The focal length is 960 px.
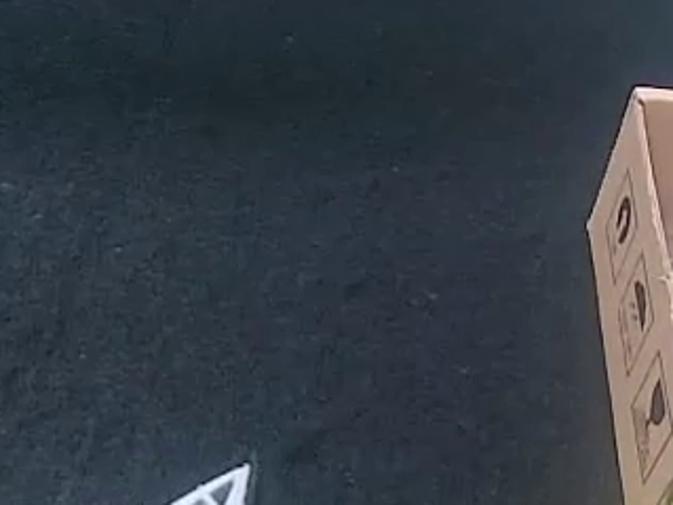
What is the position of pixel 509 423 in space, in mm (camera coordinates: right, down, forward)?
(45, 44, 245)

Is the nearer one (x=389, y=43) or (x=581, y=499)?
(x=581, y=499)

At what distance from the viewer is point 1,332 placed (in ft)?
0.84

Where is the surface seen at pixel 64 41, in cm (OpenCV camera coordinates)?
(-9.4, -7.3, 34.0)

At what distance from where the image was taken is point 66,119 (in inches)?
12.31

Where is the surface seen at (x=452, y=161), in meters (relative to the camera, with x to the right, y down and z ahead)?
(0.037, -0.029, 0.310)

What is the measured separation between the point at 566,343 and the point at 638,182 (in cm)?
4.8

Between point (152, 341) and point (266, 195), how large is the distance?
0.06 meters

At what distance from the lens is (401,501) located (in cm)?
22.8

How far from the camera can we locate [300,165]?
30.4 centimetres

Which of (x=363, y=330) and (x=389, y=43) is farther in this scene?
(x=389, y=43)

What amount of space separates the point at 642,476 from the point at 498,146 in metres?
0.13

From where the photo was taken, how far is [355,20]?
35.9 cm

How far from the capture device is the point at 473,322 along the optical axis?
0.27 meters

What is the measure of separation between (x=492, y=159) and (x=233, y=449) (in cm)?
13.4

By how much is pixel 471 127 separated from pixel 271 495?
15.1cm

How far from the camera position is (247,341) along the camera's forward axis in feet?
0.85

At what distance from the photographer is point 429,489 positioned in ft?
0.76

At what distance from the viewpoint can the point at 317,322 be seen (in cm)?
26.3

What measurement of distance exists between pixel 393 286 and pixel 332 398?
0.04m

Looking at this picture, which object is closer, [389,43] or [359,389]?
[359,389]
